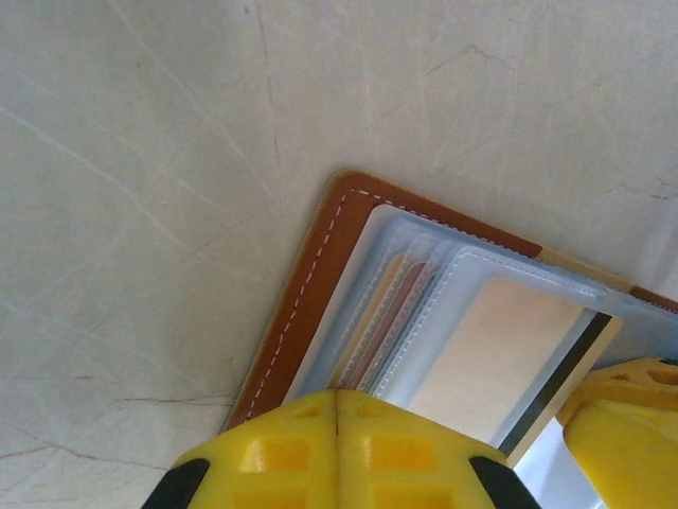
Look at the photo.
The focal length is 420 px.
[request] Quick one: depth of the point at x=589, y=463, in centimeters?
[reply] 10.7 cm
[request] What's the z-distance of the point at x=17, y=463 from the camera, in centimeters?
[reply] 8.0 cm
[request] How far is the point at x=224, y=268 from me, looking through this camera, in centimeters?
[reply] 7.9 cm
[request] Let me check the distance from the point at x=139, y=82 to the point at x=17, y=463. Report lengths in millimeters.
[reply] 76 mm
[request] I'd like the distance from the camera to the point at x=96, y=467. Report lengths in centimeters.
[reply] 8.8 cm
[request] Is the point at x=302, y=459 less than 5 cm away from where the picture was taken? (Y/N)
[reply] N
